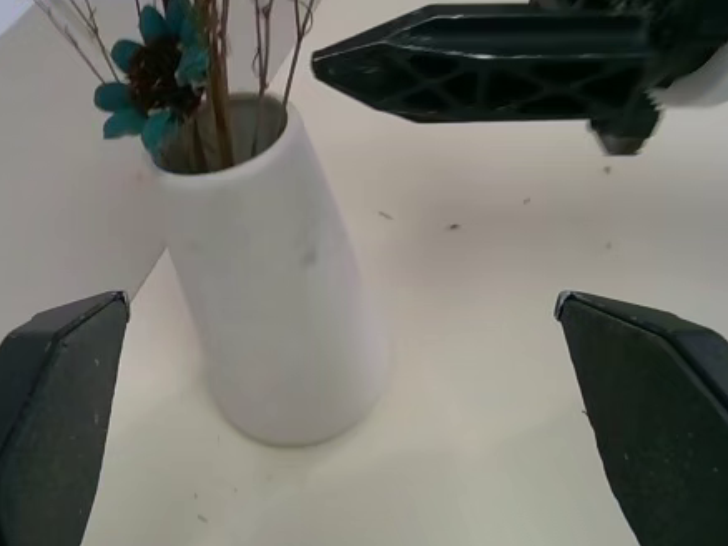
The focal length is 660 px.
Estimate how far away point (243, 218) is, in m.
0.214
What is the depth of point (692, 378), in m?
0.070
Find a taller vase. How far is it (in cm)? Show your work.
Pixel: (273, 293)
Endpoints: (184, 299), (351, 243)
Apparent size = √((351 - 184)² + (299 - 243)²) = 176 px
Real size ≈ 6.8 cm
Depth = focal length · real size / apparent size = 660 · 6.8 / 176 = 25.5 cm
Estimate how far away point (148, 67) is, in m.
0.193
